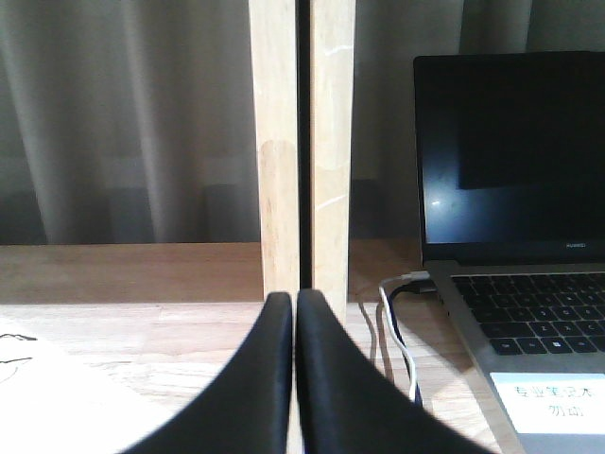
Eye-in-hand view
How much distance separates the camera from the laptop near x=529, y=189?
about 46.3 cm
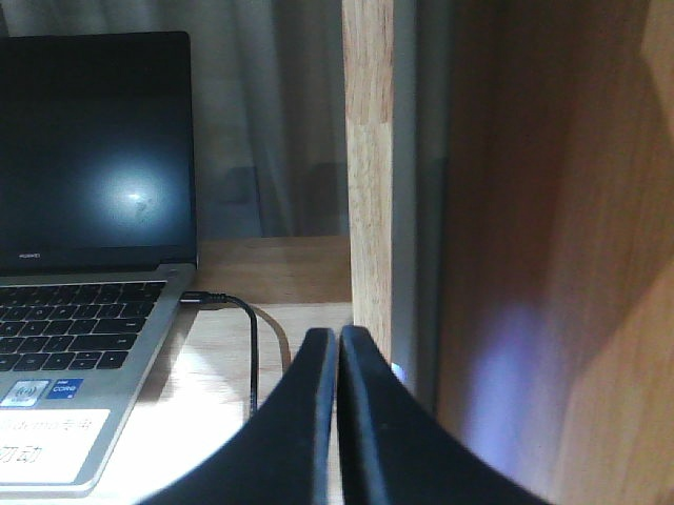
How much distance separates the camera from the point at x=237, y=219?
about 65.1 cm
